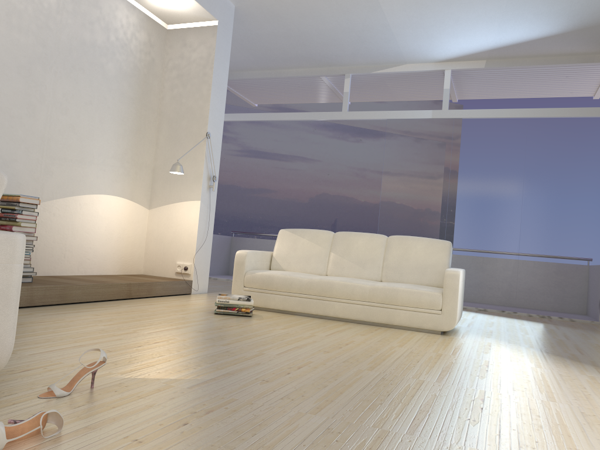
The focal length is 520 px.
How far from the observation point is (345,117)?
8201 millimetres

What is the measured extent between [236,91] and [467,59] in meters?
4.28

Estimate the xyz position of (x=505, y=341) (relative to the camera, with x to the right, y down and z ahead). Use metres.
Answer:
(1.73, 0.98, 4.35)

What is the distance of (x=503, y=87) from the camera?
27.3 ft

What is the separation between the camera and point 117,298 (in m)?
4.82

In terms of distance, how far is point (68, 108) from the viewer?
5.05 meters

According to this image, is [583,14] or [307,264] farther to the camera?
[583,14]

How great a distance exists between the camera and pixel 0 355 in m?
1.88

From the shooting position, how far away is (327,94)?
9497 mm

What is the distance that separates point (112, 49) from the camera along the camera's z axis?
18.2 ft

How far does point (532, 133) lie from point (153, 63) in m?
5.13

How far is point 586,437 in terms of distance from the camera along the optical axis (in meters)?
1.95

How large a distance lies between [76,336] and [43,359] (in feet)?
1.98

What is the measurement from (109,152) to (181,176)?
88cm

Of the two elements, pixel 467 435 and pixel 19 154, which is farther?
pixel 19 154

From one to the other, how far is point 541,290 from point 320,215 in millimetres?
6968

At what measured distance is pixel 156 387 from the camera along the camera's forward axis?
2118 mm

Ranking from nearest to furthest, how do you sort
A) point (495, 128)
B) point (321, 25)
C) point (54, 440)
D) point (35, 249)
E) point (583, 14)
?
point (54, 440), point (35, 249), point (583, 14), point (321, 25), point (495, 128)

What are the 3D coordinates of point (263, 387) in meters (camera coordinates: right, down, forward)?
(-0.16, 0.71, 2.27)

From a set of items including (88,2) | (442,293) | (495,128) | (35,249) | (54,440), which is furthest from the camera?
(495,128)

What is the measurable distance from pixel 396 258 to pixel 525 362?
1.91 m

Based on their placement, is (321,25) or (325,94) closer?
(321,25)

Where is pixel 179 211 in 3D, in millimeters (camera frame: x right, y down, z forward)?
(-1427, -162, 6127)
